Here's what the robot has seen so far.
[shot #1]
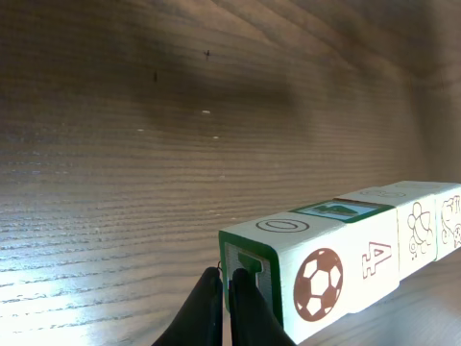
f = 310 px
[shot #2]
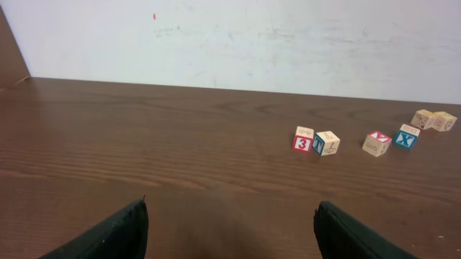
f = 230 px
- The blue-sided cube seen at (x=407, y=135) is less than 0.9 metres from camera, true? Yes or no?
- Yes
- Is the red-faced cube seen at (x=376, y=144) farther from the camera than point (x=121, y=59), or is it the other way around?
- I think point (x=121, y=59).
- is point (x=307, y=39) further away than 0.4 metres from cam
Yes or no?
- Yes
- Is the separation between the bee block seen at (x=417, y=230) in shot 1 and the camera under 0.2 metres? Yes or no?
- Yes
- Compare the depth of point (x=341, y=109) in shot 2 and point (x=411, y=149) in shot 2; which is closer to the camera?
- Point (x=411, y=149) in shot 2 is the nearer one.
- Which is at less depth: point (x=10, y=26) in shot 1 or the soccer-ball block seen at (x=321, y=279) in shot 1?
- Closer: the soccer-ball block seen at (x=321, y=279) in shot 1
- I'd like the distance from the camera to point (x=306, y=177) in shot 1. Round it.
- 0.26 metres or so.
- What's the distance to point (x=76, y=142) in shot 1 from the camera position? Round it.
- Depth: 0.16 metres.
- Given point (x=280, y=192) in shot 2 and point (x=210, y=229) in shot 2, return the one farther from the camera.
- I think point (x=280, y=192) in shot 2.
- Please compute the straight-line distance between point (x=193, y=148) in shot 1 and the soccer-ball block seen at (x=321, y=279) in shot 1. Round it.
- Estimated: 0.13 metres.
